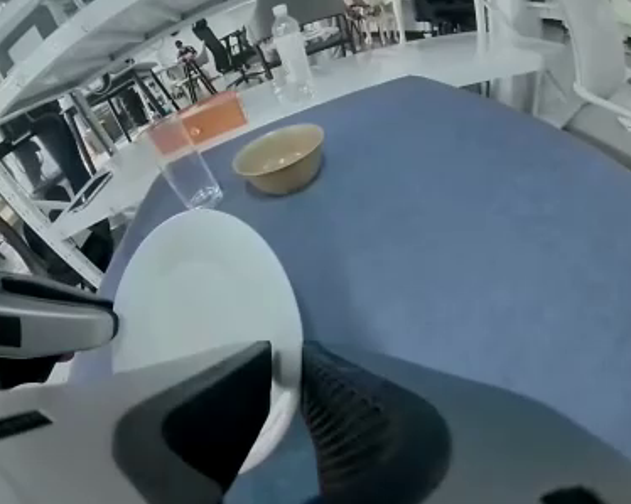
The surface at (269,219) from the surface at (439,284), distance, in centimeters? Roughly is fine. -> 18 centimeters
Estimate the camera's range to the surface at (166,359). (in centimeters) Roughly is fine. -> 15 centimeters
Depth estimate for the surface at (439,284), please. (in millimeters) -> 177 millimeters
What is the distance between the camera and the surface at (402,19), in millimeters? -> 2247 millimeters
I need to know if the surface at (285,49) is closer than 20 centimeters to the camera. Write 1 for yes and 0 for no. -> 0
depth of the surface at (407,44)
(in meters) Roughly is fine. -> 0.86 meters
